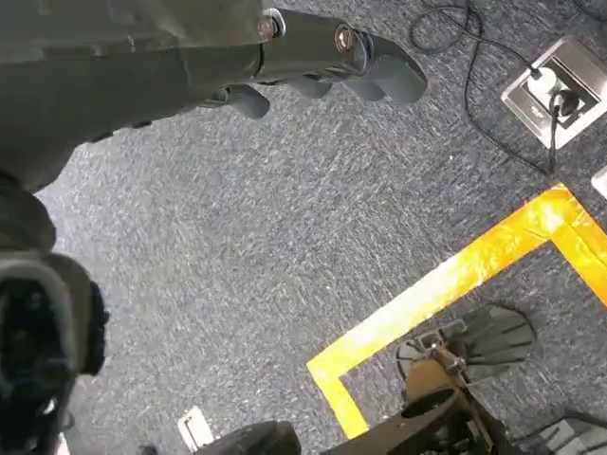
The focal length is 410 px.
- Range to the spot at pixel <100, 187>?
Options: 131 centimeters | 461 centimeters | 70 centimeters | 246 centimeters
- 131 centimeters
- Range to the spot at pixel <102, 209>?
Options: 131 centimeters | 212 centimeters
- 131 centimeters
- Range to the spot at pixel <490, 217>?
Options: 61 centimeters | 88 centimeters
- 61 centimeters
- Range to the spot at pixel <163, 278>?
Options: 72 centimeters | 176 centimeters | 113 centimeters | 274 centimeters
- 113 centimeters
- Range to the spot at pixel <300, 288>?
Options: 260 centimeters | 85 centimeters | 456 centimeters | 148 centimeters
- 85 centimeters
